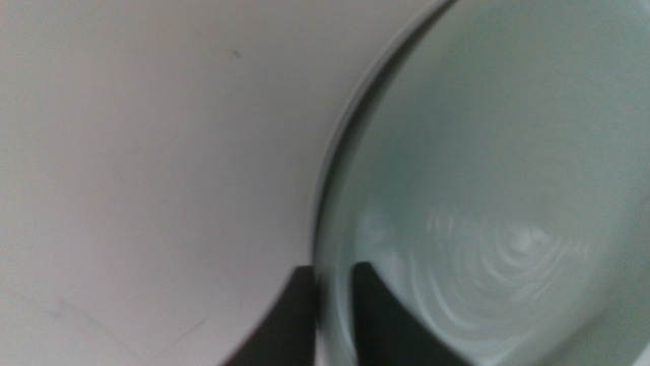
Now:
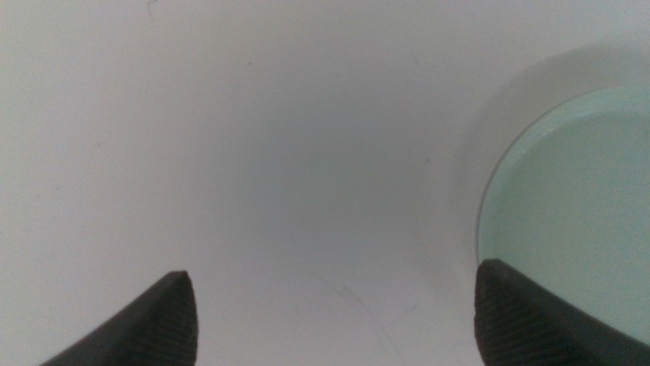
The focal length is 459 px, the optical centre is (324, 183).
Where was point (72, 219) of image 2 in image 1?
out of view
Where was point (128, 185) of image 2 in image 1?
out of view
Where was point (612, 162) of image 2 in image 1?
[560, 77]
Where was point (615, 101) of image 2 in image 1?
out of view
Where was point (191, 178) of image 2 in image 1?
out of view
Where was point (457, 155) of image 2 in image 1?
[306, 34]
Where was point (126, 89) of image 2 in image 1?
out of view
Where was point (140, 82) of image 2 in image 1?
out of view
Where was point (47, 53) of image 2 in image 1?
out of view
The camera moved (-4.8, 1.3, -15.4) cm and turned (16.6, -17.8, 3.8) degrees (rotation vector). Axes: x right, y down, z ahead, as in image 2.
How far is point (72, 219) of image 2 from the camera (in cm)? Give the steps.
In image 1: out of view, so can't triangulate
Depth ≈ 28.4 cm
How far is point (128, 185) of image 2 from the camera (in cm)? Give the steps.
In image 1: out of view, so can't triangulate
Depth ≈ 28.5 cm
